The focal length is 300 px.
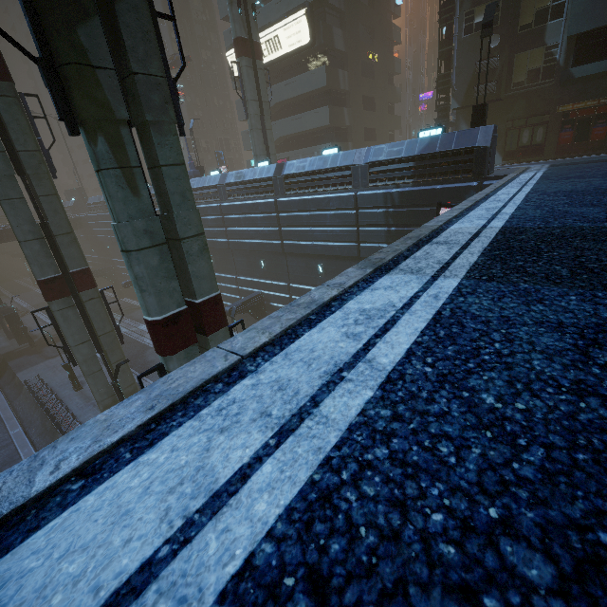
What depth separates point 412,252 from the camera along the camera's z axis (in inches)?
147

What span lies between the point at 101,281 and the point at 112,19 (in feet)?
169

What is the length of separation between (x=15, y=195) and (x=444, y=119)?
27067 mm

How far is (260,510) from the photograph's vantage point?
3.32 feet

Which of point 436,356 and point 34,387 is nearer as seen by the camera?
point 436,356

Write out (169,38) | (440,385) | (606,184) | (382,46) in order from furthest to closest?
(169,38), (382,46), (606,184), (440,385)

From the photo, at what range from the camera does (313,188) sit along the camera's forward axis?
18.8 m

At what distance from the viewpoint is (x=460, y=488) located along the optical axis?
99 cm

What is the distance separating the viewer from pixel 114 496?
1.15 metres

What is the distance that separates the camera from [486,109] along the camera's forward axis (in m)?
14.1

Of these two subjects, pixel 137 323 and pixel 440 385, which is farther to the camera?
pixel 137 323

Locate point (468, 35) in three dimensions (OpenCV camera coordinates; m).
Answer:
(10.67, -17.37, 19.67)

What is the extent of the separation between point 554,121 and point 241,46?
69.9ft

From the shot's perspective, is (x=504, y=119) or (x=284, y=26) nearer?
(x=504, y=119)

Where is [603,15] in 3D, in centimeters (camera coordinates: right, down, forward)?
(1504, -1442, 1520)

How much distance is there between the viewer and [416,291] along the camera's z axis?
2.54 metres

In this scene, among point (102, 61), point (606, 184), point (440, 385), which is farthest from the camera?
point (606, 184)

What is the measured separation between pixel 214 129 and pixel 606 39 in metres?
46.9

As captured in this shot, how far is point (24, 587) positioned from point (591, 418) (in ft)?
6.56

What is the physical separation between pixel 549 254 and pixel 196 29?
2363 inches

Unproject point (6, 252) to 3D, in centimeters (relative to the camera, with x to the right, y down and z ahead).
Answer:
(-7556, -1289, 7712)

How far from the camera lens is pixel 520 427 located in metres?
1.18

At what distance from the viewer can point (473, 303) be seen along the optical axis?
2.21 metres
